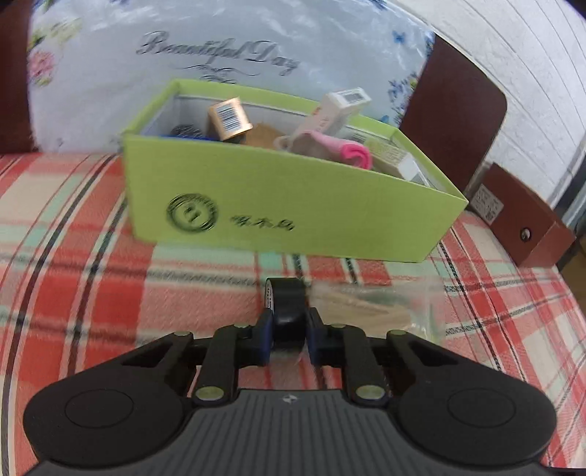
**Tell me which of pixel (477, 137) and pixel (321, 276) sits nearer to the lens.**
Pixel (321, 276).

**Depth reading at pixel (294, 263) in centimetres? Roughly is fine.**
Approx. 22 cm.

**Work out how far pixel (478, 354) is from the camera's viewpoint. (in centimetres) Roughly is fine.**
Approx. 21 cm.

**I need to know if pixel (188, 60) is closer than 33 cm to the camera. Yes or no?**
Yes.

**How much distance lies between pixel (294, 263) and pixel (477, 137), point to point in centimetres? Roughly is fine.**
Approx. 39 cm.

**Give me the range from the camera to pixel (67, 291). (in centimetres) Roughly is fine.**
Approx. 14 cm.

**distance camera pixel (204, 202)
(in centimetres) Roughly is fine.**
Approx. 17 cm.

